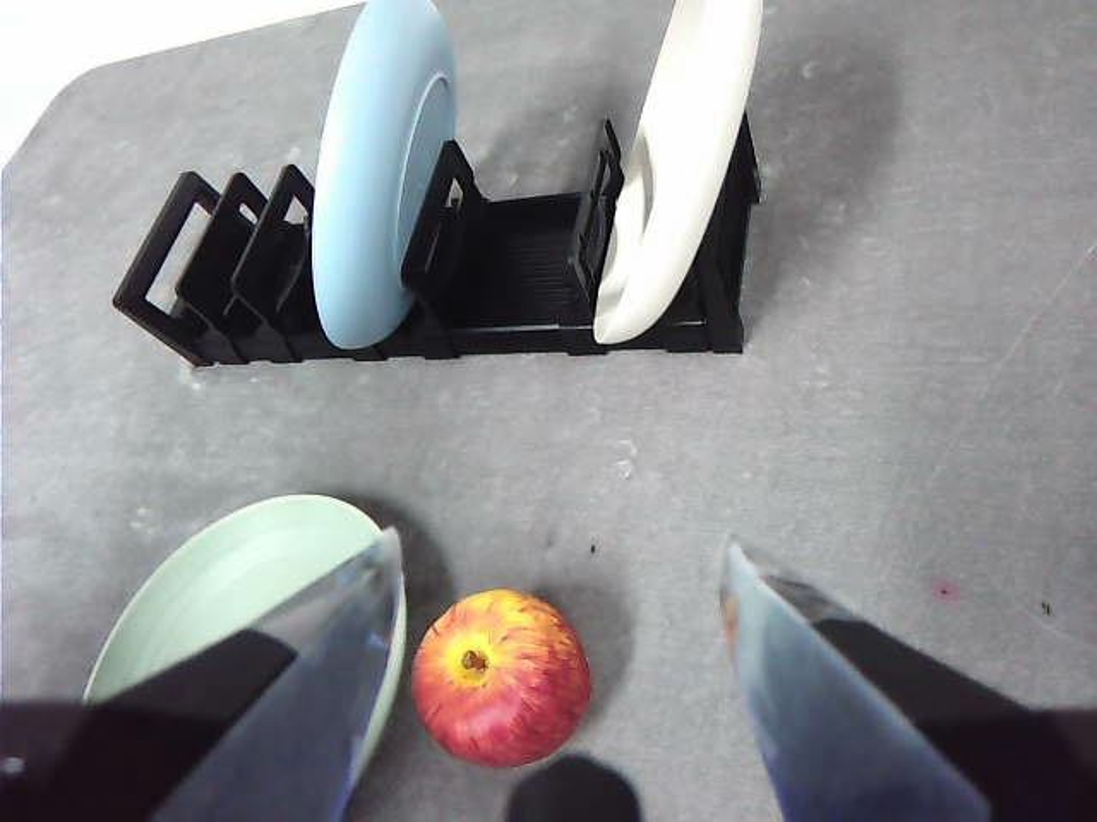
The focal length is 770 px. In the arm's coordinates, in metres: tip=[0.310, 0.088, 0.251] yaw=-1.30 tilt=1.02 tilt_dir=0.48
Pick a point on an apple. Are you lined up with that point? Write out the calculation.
Apple: at (501, 675)
Spot straight below the gripper: (737, 788)
Error right in the picture ~ -0.081 m
Error up in the picture ~ 0.034 m
Picture right, in the arm's axes = (cos(yaw), sin(yaw)) = (cos(-1.30), sin(-1.30)) = (0.267, -0.964)
Picture up, in the arm's axes = (-sin(yaw), cos(yaw)) = (0.964, 0.267)
Move = error right * picture right + error up * picture up = -0.081 * (0.267, -0.964) + 0.034 * (0.964, 0.267) = (0.011, 0.087) m
Goal = tip + move = (0.310, 0.088) + (0.011, 0.087) = (0.321, 0.175) m
Distance to move = sqrt(0.011**2 + 0.087**2) = 0.088 m
Lined up (within 0.02 m)? 0.088 >= 0.02, so no
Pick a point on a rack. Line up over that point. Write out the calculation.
Rack: at (497, 283)
Spot straight below the gripper: (737, 788)
Error right in the picture ~ -0.113 m
Error up in the picture ~ 0.293 m
Picture right, in the arm's axes = (cos(yaw), sin(yaw)) = (cos(-1.30), sin(-1.30)) = (0.267, -0.964)
Picture up, in the arm's axes = (-sin(yaw), cos(yaw)) = (0.964, 0.267)
Move = error right * picture right + error up * picture up = -0.113 * (0.267, -0.964) + 0.293 * (0.964, 0.267) = (0.252, 0.187) m
Goal = tip + move = (0.310, 0.088) + (0.252, 0.187) = (0.562, 0.275) m
Distance to move = sqrt(0.252**2 + 0.187**2) = 0.314 m
Already lined up (within 0.02 m)? 0.314 >= 0.02, so no
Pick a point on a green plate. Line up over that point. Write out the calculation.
Green plate: at (216, 591)
Spot straight below the gripper: (737, 788)
Error right in the picture ~ -0.289 m
Error up in the picture ~ 0.115 m
Picture right, in the arm's axes = (cos(yaw), sin(yaw)) = (cos(-1.30), sin(-1.30)) = (0.267, -0.964)
Picture up, in the arm's axes = (-sin(yaw), cos(yaw)) = (0.964, 0.267)
Move = error right * picture right + error up * picture up = -0.289 * (0.267, -0.964) + 0.115 * (0.964, 0.267) = (0.034, 0.309) m
Goal = tip + move = (0.310, 0.088) + (0.034, 0.309) = (0.344, 0.397) m
Distance to move = sqrt(0.034**2 + 0.309**2) = 0.311 m
Already lined up (within 0.02 m)? 0.311 >= 0.02, so no
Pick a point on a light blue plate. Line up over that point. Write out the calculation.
Light blue plate: at (384, 163)
Spot straight below the gripper: (737, 788)
Error right in the picture ~ -0.110 m
Error up in the picture ~ 0.239 m
Picture right, in the arm's axes = (cos(yaw), sin(yaw)) = (cos(-1.30), sin(-1.30)) = (0.267, -0.964)
Picture up, in the arm's axes = (-sin(yaw), cos(yaw)) = (0.964, 0.267)
Move = error right * picture right + error up * picture up = -0.110 * (0.267, -0.964) + 0.239 * (0.964, 0.267) = (0.201, 0.170) m
Goal = tip + move = (0.310, 0.088) + (0.201, 0.170) = (0.511, 0.258) m
Distance to move = sqrt(0.201**2 + 0.170**2) = 0.263 m
Already lined up (within 0.02 m)? 0.263 >= 0.02, so no
